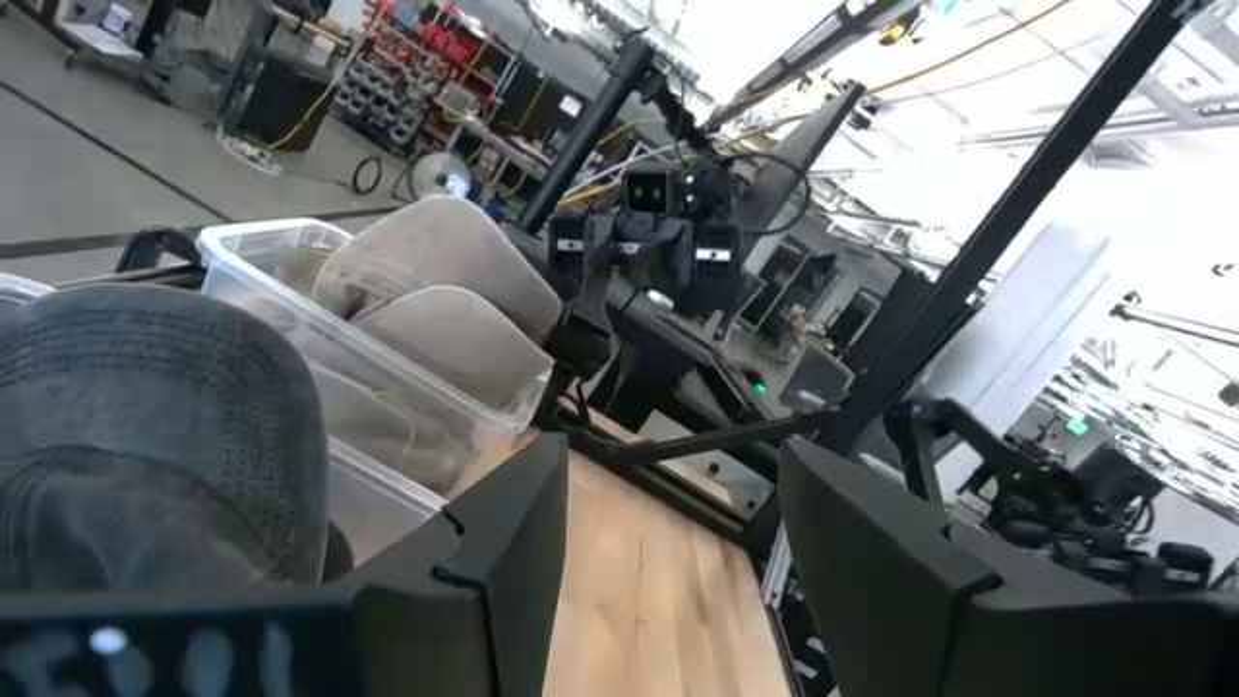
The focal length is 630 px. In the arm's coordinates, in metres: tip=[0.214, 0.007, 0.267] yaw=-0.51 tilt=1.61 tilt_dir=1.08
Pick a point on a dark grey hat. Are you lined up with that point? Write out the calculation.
Dark grey hat: pixel (157, 446)
Where the gripper would land if it went straight down: below the picture
Gap right in the picture: about -0.126 m
Gap up in the picture: about 0.108 m
Picture right, in the arm's axes = (cos(yaw), sin(yaw)) = (cos(-0.51), sin(-0.51)) = (0.873, -0.488)
Picture up, in the arm's axes = (-sin(yaw), cos(yaw)) = (0.488, 0.873)
Move = gap right * picture right + gap up * picture up = -0.126 * (0.873, -0.488) + 0.108 * (0.488, 0.873) = (-0.057, 0.156) m
New position = tip + move = (0.214, 0.007) + (-0.057, 0.156) = (0.157, 0.163) m
Distance to move = sqrt((-0.057)^2 + 0.156^2) = 0.166 m
Lined up (within 0.02 m)? 0.166 >= 0.02, so no
